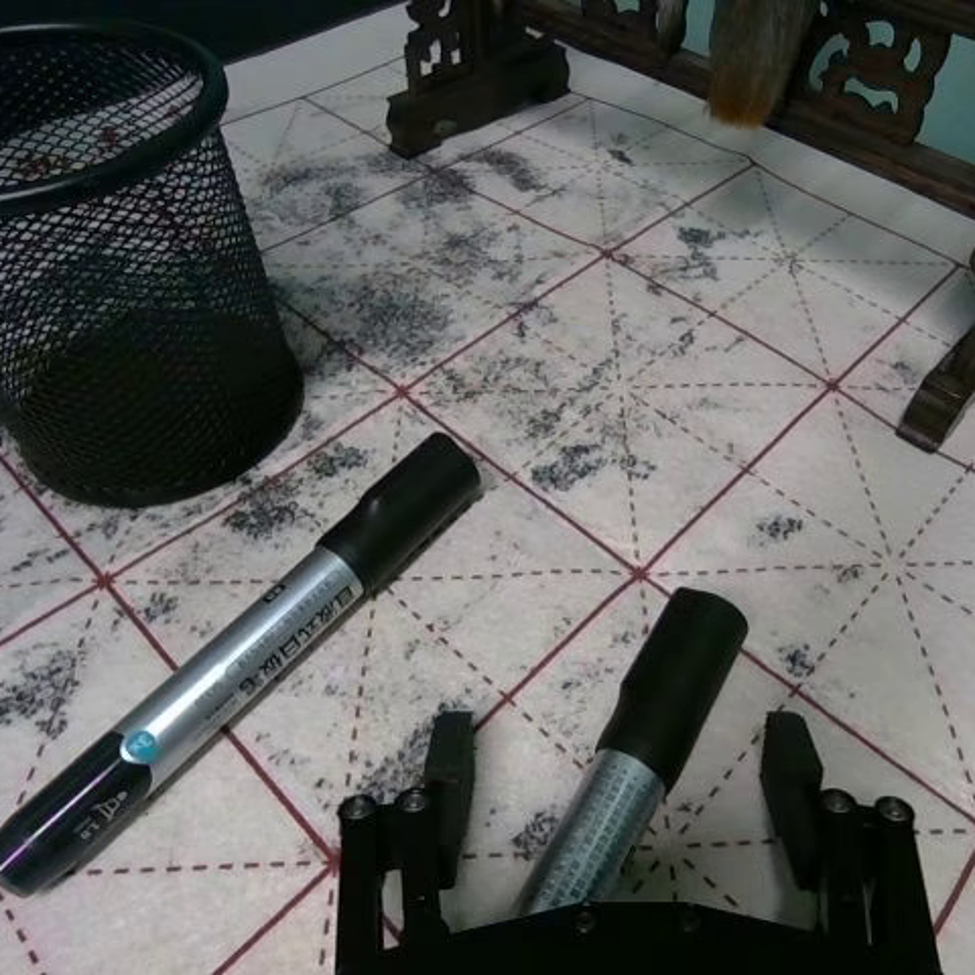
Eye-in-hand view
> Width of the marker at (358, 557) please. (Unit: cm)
~1.6 cm
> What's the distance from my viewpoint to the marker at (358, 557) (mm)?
~200 mm
